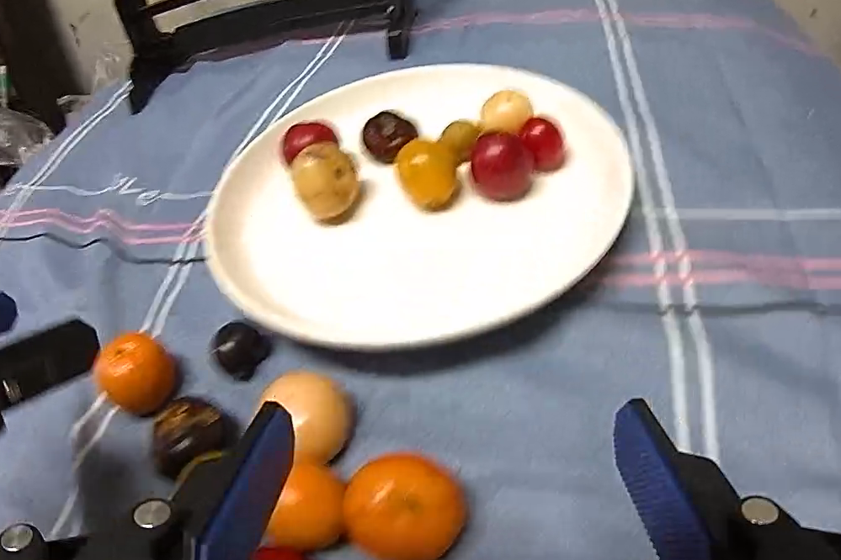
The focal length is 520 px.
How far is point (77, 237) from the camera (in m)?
0.353
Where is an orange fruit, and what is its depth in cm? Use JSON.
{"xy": [405, 511], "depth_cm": 17.0}
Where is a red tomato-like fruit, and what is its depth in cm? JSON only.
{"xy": [498, 162], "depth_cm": 29.3}
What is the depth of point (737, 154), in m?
0.309
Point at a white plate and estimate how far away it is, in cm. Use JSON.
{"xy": [396, 276], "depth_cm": 28.5}
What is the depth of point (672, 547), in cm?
7.8
